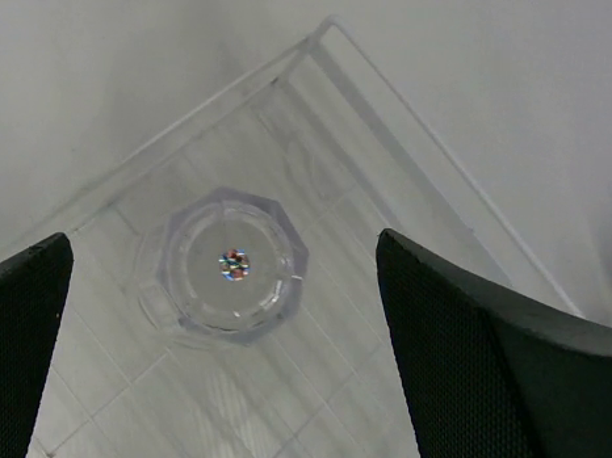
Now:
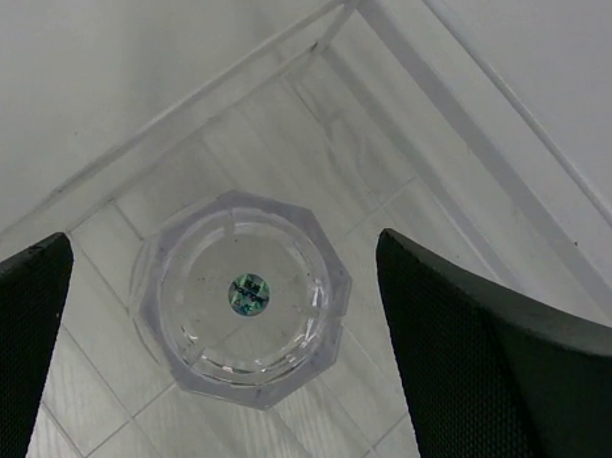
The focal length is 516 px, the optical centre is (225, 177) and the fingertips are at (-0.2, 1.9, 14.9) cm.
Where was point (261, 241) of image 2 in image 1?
[243, 225]
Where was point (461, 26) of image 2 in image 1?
[389, 70]
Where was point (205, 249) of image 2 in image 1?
[201, 232]
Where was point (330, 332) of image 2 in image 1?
[293, 291]
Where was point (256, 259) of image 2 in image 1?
[239, 238]
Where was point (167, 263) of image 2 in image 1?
[173, 241]
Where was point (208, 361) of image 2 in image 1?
[205, 313]
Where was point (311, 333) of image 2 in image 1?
[280, 292]
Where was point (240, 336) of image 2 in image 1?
[229, 294]
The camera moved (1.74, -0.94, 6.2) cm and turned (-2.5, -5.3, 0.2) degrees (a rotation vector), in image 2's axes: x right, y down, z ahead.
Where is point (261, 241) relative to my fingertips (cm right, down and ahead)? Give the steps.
In image 1: (243, 225)
Lens distortion: small
Without the rotation = (243, 225) rotated by (2.5, 5.3, -0.2) degrees = (291, 202)
Disparity in y = 202 − 241 = -39 px
Pixels from centre = 202 − 177 = 25 px
Depth = (focal length × move down − pixels from centre × move ahead) ÷ disparity = (516 × (-0.94) − 25 × 6.2) ÷ (-39) = (-485.04 − 155) ÷ (-39) = -640.04 ÷ (-39) = 16.4 cm
Right of the camera = (x − centre x) × depth ÷ focal length = (261 − 225) × 16.4 ÷ 516 = 1.1 cm
Down from the camera = (y − centre y) × depth ÷ focal length = (241 − 177) × 16.4 ÷ 516 = 2.0 cm
Offset = (right, down, depth) − fingertips = (1.1, 2.0, 16.4) − (-0.2, 1.9, 14.9) = (1.3, 0.1, 1.5) cm
Would the fingertips close on that exact spot? maybe
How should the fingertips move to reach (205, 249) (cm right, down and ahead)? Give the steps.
In image 1: (201, 232)
Lens distortion: small
Without the rotation = (201, 232) rotated by (2.5, 5.3, -0.2) degrees = (249, 209)
Disparity in x = 249 − 205 = 44 px
Pixels from centre = 249 − 225 = 24 px
Depth = (focal length × move right − pixels from centre × move ahead) ÷ disparity = (516 × 1.74 − 24 × 6.2) ÷ 44 = (897.84 − 148.8) ÷ 44 = 749.04 ÷ 44 = 17.0 cm
Right of the camera = (x − centre x) × depth ÷ focal length = (205 − 225) × 17.0 ÷ 516 = -0.7 cm
Down from the camera = (y − centre y) × depth ÷ focal length = (249 − 177) × 17.0 ÷ 516 = 2.4 cm
Offset = (right, down, depth) − fingertips = (-0.7, 2.4, 17.0) − (-0.2, 1.9, 14.9) = (-0.5, 0.5, 2.1) cm
Would the fingertips close on that exact spot? no
